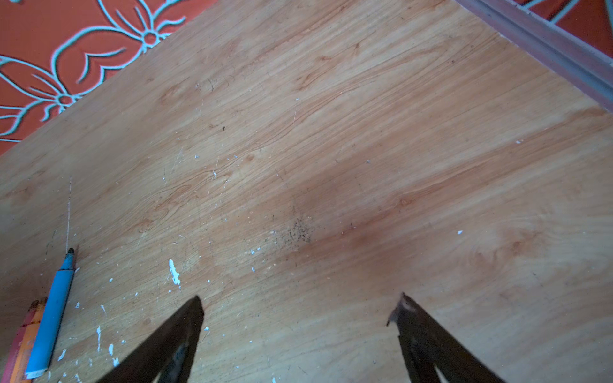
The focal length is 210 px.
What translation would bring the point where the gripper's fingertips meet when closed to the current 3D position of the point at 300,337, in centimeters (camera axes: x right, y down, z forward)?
(0.2, 5.7, 6.8)

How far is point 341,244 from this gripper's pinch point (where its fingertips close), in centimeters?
8.9

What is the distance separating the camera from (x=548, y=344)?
0.121 metres

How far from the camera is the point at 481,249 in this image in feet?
0.477

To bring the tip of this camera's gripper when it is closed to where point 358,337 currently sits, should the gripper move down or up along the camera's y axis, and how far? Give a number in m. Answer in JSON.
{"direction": "down", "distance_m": 0.050}

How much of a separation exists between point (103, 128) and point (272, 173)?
0.350 meters

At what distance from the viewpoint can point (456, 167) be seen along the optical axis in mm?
168

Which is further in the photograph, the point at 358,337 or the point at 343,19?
the point at 343,19

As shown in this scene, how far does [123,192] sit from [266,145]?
0.704 feet

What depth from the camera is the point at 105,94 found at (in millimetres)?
410

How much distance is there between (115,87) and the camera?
1.327 feet

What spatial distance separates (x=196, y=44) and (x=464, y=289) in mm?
460

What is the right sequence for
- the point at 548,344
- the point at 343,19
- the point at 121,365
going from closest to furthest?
the point at 121,365 → the point at 548,344 → the point at 343,19

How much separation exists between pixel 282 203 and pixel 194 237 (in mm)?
102

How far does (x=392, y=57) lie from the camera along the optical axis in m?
0.224

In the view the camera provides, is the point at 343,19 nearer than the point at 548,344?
No

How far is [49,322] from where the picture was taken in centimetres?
23.9

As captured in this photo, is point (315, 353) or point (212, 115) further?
point (212, 115)

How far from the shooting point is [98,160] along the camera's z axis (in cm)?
33.8

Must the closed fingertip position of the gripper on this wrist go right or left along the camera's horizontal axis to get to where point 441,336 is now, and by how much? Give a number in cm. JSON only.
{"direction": "right", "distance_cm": 4.7}

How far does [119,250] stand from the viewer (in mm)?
257

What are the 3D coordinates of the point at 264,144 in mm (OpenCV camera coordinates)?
(-39, -43, 239)

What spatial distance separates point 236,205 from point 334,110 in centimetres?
13.8

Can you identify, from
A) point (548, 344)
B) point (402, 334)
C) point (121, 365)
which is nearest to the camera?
point (121, 365)

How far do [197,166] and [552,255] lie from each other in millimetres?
316

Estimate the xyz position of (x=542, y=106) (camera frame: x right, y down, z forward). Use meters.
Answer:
(0.185, -0.056, 0.163)

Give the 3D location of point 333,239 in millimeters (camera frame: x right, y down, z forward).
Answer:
(29, 43, 179)
